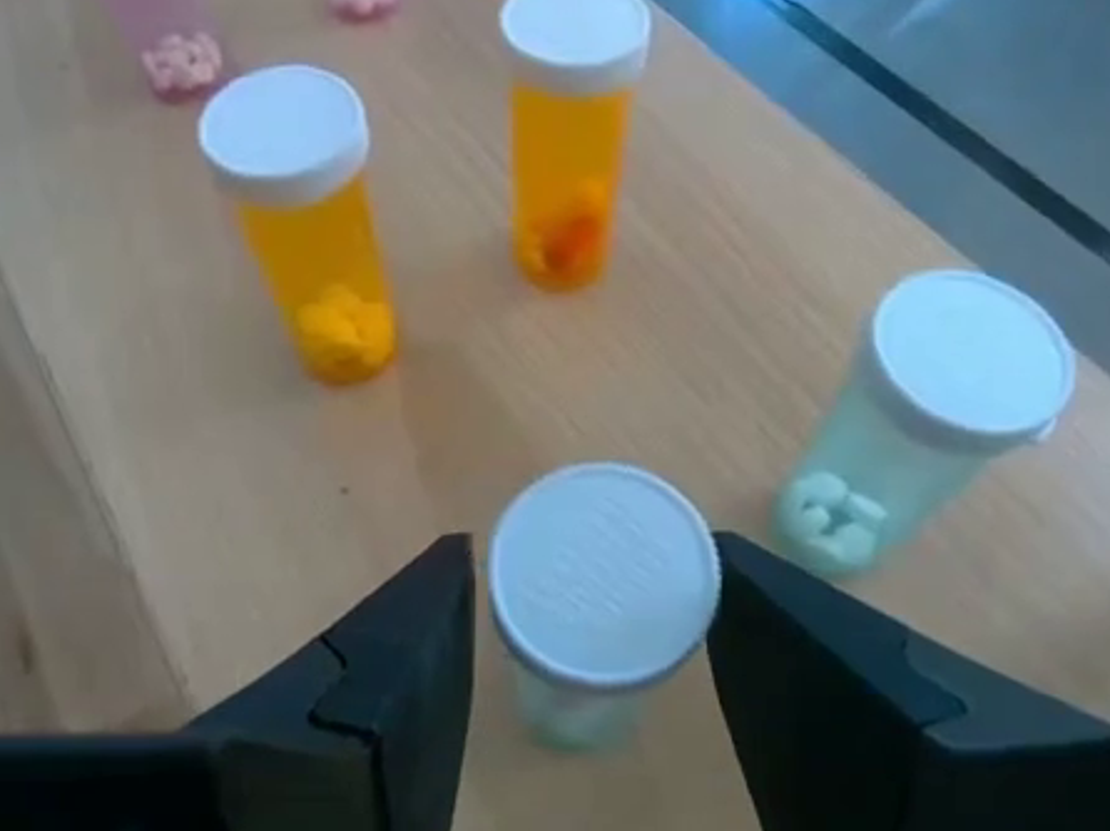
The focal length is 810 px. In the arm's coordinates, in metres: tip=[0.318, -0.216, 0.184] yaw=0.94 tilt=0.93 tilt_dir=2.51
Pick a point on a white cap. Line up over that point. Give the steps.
White cap: pixel (603, 566)
Spot straight below the gripper: (602, 563)
Error right in the picture ≈ -0.001 m
Error up in the picture ≈ -0.008 m
Picture right, in the arm's axes = (cos(yaw), sin(yaw)) = (cos(0.94), sin(0.94)) = (0.590, 0.808)
Picture up, in the arm's axes = (-sin(yaw), cos(yaw)) = (-0.808, 0.590)
Move = error right × picture right + error up × picture up = -0.001 × (0.590, 0.808) + (-0.008) × (-0.808, 0.590) = (0.006, -0.006) m
Goal = tip + move = (0.318, -0.216) + (0.006, -0.006) = (0.324, -0.222) m
Distance to move = √(0.006² + (-0.006)²) = 0.008 m
Lined up before moving (within 0.02 m)? 0.008 < 0.02, so yes
